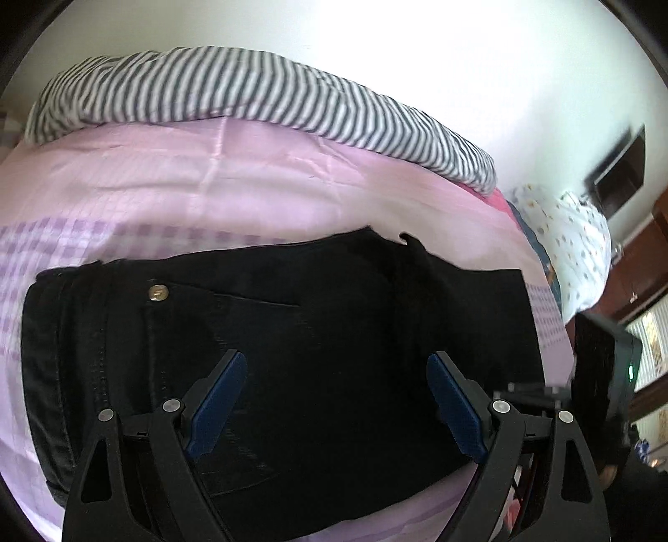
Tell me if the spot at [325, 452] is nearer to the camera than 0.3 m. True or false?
True.
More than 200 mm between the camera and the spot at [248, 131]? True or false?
True.
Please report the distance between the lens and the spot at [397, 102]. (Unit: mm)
429
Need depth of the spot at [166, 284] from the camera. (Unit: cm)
14.1
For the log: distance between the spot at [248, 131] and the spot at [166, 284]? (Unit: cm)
29.5
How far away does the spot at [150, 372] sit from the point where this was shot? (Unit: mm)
113
